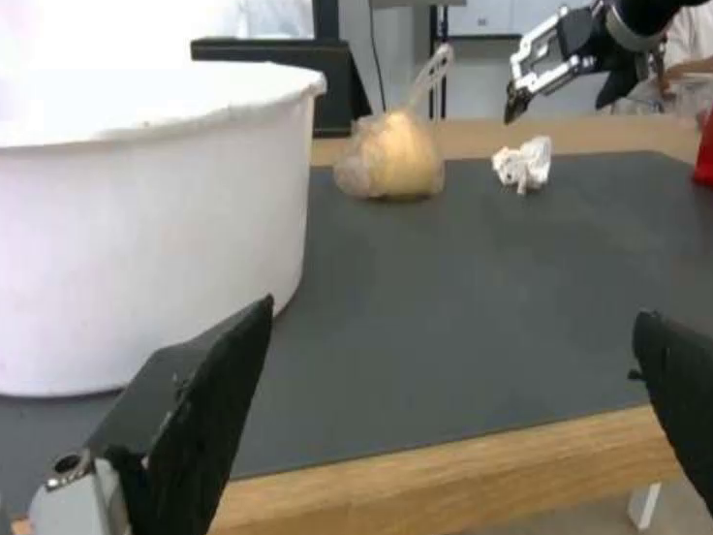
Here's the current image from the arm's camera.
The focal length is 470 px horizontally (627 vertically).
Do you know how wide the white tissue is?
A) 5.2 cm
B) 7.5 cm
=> A
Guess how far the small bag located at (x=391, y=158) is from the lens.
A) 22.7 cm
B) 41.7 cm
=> B
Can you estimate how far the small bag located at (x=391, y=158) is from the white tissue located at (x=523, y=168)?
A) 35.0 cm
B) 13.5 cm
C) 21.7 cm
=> B
